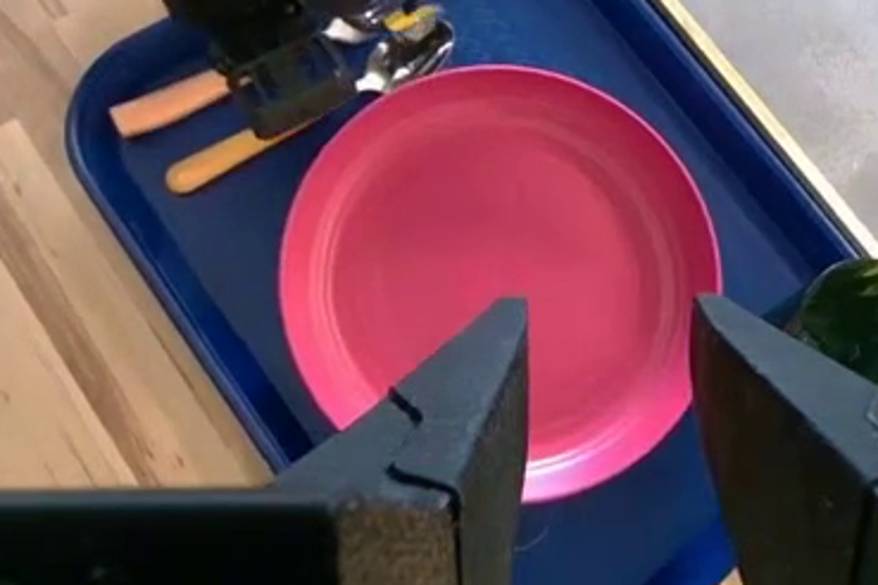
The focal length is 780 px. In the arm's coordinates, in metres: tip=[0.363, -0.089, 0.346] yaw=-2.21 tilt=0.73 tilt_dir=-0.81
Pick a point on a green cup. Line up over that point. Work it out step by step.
Green cup: pixel (876, 331)
Spot straight below the gripper: (469, 444)
Gap right in the picture: about 0.204 m
Gap up in the picture: about 0.054 m
Picture right, in the arm's axes = (cos(yaw), sin(yaw)) = (cos(-2.21), sin(-2.21)) = (-0.597, -0.803)
Picture up, in the arm's axes = (-sin(yaw), cos(yaw)) = (0.803, -0.597)
Move = gap right * picture right + gap up * picture up = 0.204 * (-0.597, -0.803) + 0.054 * (0.803, -0.597) = (-0.078, -0.196) m
Target = tip + move = (0.363, -0.089) + (-0.078, -0.196) = (0.285, -0.285) m
Distance to move = sqrt((-0.078)^2 + (-0.196)^2) = 0.211 m
Lined up already (within 0.02 m)? 0.211 >= 0.02, so no
